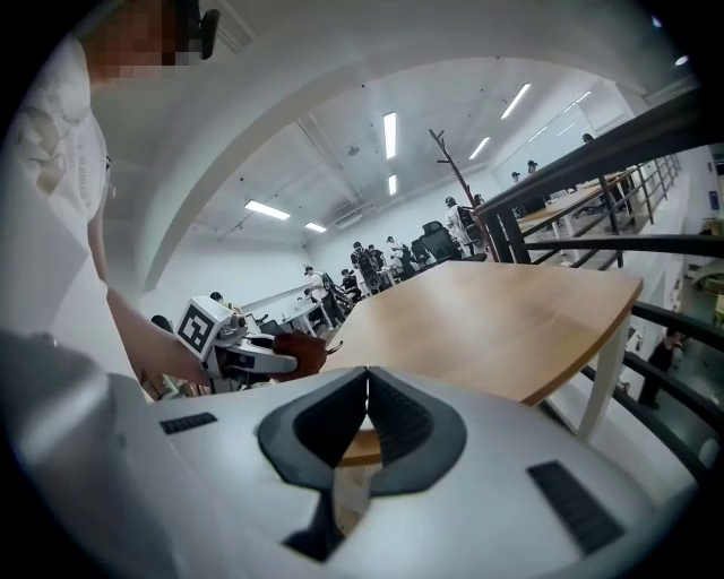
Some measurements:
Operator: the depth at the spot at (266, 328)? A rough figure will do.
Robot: The depth is 138 in.
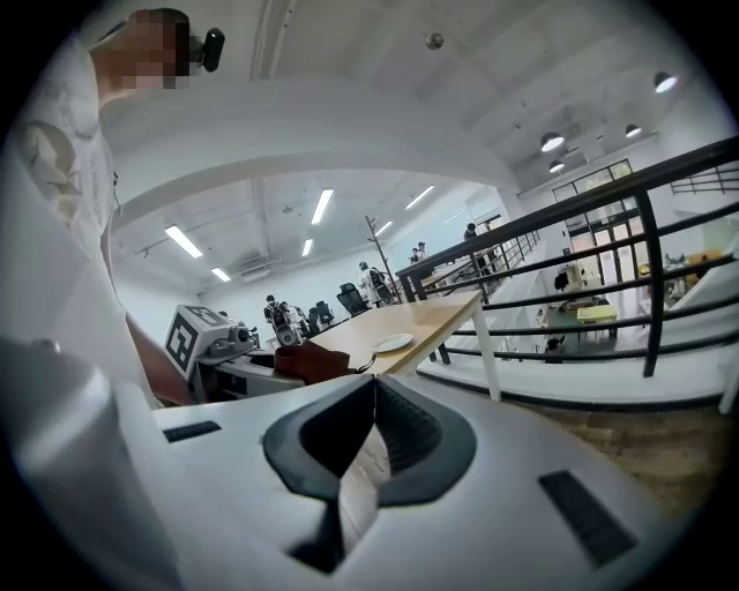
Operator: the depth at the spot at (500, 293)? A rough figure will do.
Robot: The depth is 87 in.
